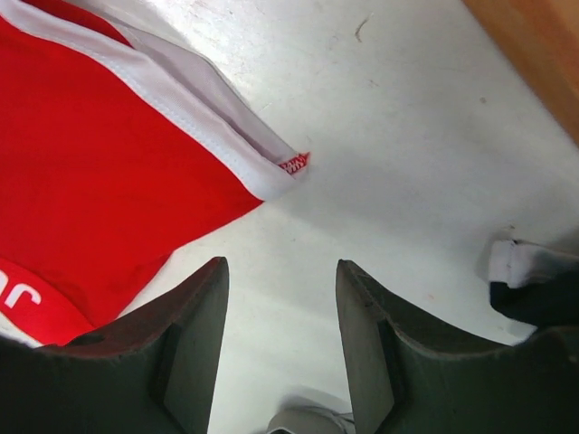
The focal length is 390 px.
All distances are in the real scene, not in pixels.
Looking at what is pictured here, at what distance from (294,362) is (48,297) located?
0.481 feet

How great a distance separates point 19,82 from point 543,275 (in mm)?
233

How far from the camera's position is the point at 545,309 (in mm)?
166

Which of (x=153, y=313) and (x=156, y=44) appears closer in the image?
(x=153, y=313)

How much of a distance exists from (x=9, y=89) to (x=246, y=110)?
0.304 ft

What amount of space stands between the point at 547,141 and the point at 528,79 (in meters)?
0.030

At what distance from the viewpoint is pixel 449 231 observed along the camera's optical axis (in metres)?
0.182

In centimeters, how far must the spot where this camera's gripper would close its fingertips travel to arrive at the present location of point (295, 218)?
4.0

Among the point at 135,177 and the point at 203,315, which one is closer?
the point at 203,315

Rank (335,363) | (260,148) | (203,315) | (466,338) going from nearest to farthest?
1. (466,338)
2. (203,315)
3. (260,148)
4. (335,363)

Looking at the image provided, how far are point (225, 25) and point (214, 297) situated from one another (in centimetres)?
9.6

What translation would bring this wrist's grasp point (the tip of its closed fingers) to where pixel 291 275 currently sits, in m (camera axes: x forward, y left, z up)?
(0.055, -0.005, -0.012)

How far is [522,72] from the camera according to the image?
0.140m

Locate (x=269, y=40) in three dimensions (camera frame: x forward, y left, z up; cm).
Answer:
(14.2, 0.7, 6.4)

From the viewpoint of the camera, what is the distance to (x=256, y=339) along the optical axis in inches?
9.25

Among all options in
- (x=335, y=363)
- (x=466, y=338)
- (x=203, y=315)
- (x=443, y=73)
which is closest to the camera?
(x=466, y=338)

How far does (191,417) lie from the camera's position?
0.087 m

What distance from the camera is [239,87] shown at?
153mm

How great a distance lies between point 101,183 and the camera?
17.8 centimetres

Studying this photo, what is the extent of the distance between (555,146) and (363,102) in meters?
0.080

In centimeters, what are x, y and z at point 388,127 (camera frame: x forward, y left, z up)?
(15.7, -4.0, 3.6)

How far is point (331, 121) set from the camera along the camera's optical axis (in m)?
0.158

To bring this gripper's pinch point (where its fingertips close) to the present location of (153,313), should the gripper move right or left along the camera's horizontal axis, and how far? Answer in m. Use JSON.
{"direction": "left", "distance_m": 0.027}

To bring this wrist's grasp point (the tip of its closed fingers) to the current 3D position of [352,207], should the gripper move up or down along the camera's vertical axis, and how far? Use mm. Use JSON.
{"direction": "up", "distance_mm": 22}

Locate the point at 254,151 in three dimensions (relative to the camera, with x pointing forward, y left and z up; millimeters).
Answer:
(164, 15, 27)

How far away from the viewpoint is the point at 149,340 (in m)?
0.068

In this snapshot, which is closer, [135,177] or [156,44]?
[156,44]
